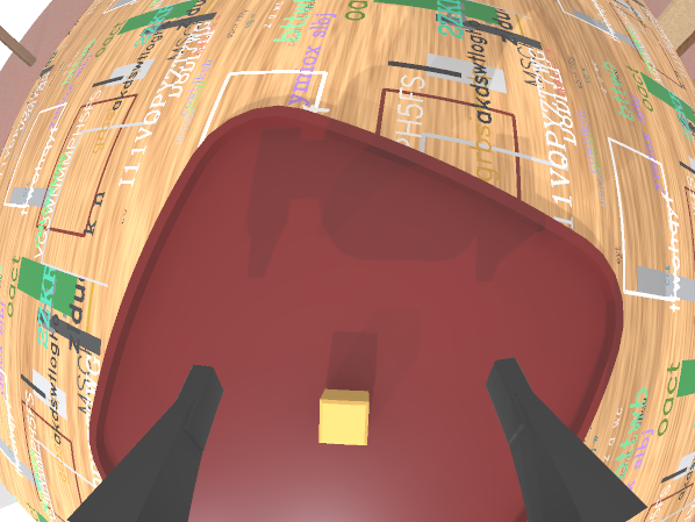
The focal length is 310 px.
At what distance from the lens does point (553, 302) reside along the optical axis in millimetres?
145

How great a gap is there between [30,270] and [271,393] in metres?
0.251

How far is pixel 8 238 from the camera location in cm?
17.9

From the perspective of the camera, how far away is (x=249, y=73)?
0.183 meters

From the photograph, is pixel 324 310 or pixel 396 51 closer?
pixel 324 310

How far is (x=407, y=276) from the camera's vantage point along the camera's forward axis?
5.98 inches

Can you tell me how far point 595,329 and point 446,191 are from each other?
12.5 cm

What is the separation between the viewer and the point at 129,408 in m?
0.146

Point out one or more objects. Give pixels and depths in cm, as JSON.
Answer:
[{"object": "tray", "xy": [351, 302], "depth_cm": 15.1}, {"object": "block", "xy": [344, 416], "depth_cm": 12.2}]

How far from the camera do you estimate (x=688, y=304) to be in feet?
0.452

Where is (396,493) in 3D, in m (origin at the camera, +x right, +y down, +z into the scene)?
(0.026, 0.126, 0.132)

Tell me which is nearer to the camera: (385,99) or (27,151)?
(385,99)

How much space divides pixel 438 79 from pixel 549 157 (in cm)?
8.9

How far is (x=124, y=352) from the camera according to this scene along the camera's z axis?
5.98 inches

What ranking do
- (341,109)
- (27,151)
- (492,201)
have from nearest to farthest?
1. (492,201)
2. (341,109)
3. (27,151)

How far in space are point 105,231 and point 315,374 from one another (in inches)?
6.85

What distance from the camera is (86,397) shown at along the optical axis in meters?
0.151

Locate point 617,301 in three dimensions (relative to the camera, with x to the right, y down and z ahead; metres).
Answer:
(0.162, 0.025, 0.134)
